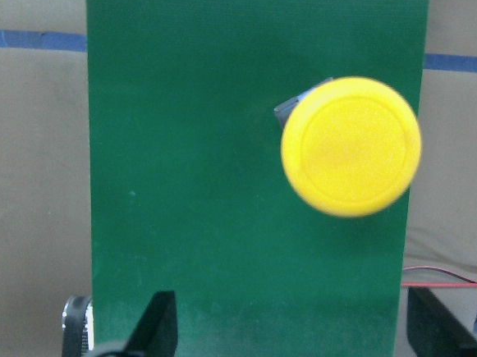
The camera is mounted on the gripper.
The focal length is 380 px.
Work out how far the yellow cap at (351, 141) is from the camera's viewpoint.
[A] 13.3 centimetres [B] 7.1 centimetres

A

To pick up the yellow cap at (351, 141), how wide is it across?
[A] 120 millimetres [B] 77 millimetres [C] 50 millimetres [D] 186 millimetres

C

